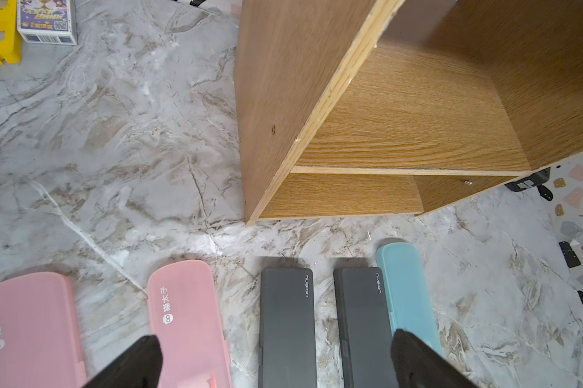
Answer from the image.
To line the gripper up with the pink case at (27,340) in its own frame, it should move 24.8cm to the left and 12.7cm down.
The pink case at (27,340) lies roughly 29.4cm from the fingertips.
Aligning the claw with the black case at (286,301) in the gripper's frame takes 1.2cm to the right and 14.6cm down.
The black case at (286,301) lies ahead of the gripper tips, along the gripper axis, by 15.9cm.
